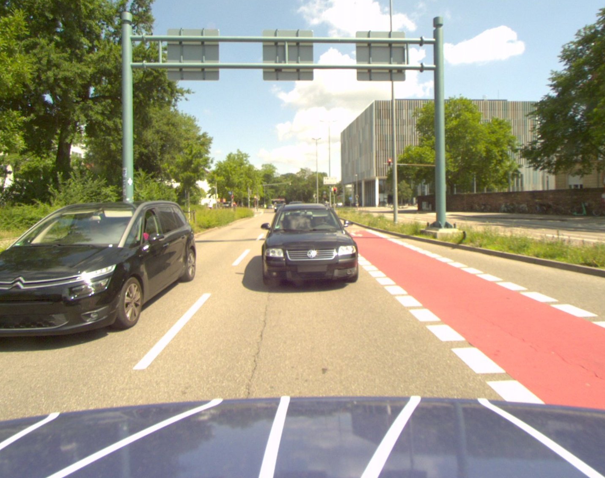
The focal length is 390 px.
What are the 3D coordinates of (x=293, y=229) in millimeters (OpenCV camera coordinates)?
(-252, -268, 9550)

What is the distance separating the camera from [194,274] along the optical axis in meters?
7.99

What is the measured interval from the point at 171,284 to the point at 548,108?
32.1 m

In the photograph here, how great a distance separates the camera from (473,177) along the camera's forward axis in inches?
2050

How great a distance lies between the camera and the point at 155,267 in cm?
584

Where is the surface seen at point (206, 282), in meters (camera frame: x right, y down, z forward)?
(-2.07, 0.91, 8.16)

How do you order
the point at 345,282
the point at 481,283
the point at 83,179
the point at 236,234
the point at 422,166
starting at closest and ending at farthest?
1. the point at 345,282
2. the point at 481,283
3. the point at 236,234
4. the point at 83,179
5. the point at 422,166

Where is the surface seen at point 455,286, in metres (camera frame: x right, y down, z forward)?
(2.74, 0.83, 7.26)

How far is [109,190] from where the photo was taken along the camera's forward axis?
74.6 ft

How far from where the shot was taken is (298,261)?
6438 millimetres

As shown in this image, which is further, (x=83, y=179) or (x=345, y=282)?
(x=83, y=179)

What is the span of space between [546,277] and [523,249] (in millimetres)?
1964

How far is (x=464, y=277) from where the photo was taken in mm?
7978

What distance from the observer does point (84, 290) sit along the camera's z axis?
13.9 ft

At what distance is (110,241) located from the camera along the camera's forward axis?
705 centimetres

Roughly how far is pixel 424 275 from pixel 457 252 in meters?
3.33

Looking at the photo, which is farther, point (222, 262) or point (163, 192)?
point (163, 192)

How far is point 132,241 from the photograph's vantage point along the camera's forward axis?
6201 millimetres

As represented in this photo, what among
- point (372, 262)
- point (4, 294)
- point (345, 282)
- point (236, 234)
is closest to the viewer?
point (4, 294)

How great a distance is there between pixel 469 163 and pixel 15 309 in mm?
52671

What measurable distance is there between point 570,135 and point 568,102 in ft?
10.4

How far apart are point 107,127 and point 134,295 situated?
2055 cm

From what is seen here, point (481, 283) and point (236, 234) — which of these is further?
point (236, 234)
